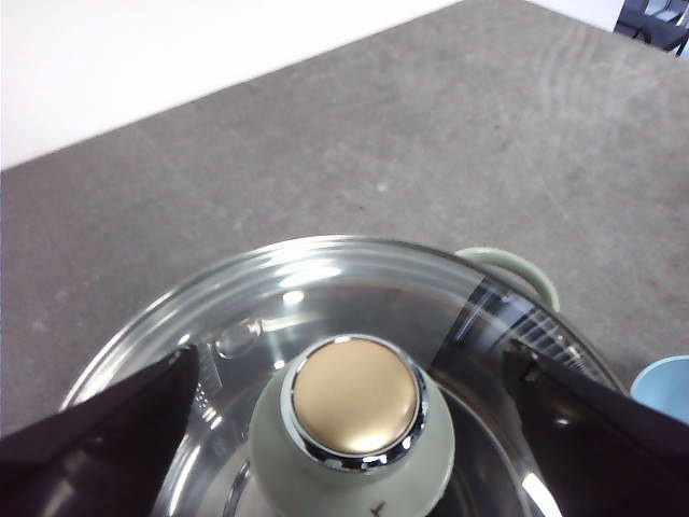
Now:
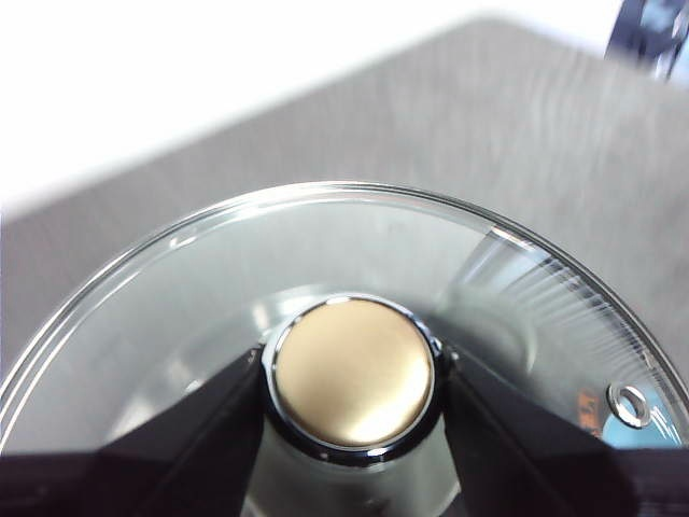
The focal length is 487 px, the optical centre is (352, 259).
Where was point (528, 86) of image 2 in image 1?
[537, 60]
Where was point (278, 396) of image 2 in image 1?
moved
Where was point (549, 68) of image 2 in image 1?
[559, 43]
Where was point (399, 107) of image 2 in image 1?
[404, 75]
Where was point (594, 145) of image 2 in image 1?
[606, 121]
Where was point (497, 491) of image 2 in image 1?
on the gripper
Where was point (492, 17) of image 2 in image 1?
out of view
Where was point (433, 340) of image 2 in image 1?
moved
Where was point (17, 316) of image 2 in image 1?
out of view
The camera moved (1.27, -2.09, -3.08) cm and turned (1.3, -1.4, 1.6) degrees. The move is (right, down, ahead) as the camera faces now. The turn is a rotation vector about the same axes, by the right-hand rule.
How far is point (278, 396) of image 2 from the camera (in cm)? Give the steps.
Same point in image 1: it moved, so can't triangulate
Depth ≈ 10.3 cm
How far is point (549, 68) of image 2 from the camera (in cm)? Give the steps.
Same point in image 1: (559, 43)
Lens distortion: small
Without the rotation = (559, 43) rotated by (-1.3, 1.4, -1.6) degrees = (565, 48)
Parallax in y = 48 − 68 = -20 px
Pixels from centre = 48 − 259 = -211 px
Depth = (focal length × move down − pixels from centre × move ahead) ÷ parallax = (487 × (-2.09) − (-211) × (-3.08)) ÷ (-20) = (-1017.83 − 649.88) ÷ (-20) = -1667.71 ÷ (-20) = 83.4 cm
